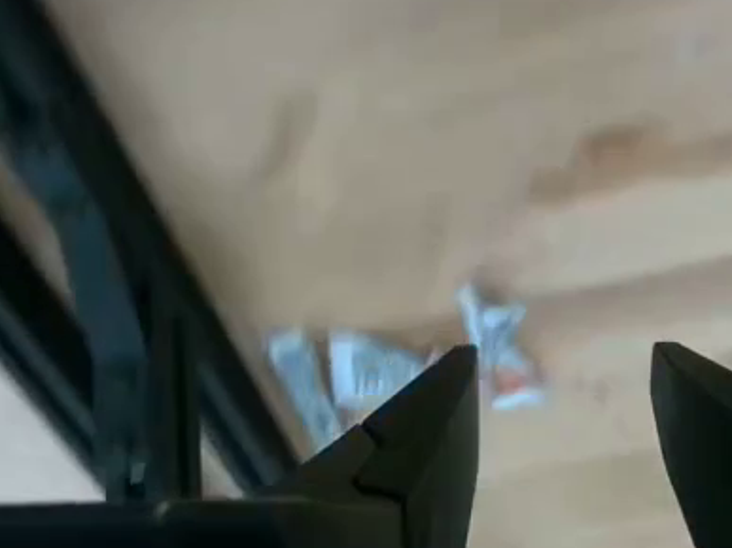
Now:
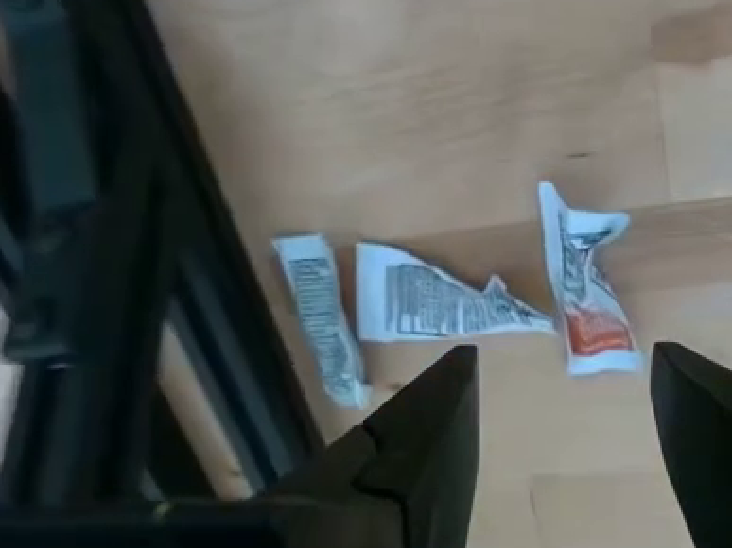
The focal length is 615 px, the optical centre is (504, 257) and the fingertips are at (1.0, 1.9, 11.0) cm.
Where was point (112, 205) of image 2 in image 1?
[153, 355]
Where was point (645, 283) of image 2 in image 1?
[542, 343]
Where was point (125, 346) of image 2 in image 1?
[181, 456]
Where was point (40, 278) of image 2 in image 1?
[114, 419]
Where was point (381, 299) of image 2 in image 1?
[350, 376]
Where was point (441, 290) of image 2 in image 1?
[395, 363]
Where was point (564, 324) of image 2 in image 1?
[488, 375]
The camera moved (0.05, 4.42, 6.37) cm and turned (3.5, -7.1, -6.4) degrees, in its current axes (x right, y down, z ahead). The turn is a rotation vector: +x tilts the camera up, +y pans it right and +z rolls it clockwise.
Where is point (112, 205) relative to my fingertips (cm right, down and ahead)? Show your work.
Match in image 1: (153, 355)
Lens distortion: small
Without the rotation = (153, 355) rotated by (-3.5, 7.1, 6.4) degrees = (235, 353)
Shift in y = 353 - 205 = 148 px
Pixels from centre = 353 - 257 = 96 px
Depth = (focal length * move down - pixels from centre * move ahead) / shift = (615 * 4.42 - 96 * 6.37) / 148 = (2718.3 - 611.52) / 148 = 2106.78 / 148 = 14.2 cm
Right of the camera = (x - centre x) * depth / focal length = (112 - 504) * 14.2 / 615 = -9.1 cm
Down from the camera = (y - centre y) * depth / focal length = (205 - 257) * 14.2 / 615 = -1.2 cm
From the fingertips = (right, down, depth) - fingertips = (-9.1, -1.2, 14.2) - (1.0, 1.9, 11.0) = (-10.1, -3.1, 3.2) cm
Between the fingers? no
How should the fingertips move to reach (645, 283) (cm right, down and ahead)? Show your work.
Match in image 1: (542, 343)
Lens distortion: small
Without the rotation = (542, 343) rotated by (-3.5, 7.1, 6.4) degrees = (608, 391)
Shift in y = 391 - 283 = 108 px
Pixels from centre = 391 - 257 = 134 px
Depth = (focal length * move down - pixels from centre * move ahead) / shift = (615 * 4.42 - 134 * 6.37) / 108 = (2718.3 - 853.58) / 108 = 1864.72 / 108 = 17.3 cm
Right of the camera = (x - centre x) * depth / focal length = (645 - 504) * 17.3 / 615 = 4.0 cm
Down from the camera = (y - centre y) * depth / focal length = (283 - 257) * 17.3 / 615 = 0.7 cm
From the fingertips = (right, down, depth) - fingertips = (4.0, 0.7, 17.3) - (1.0, 1.9, 11.0) = (3.0, -1.2, 6.3) cm
Between the fingers? no
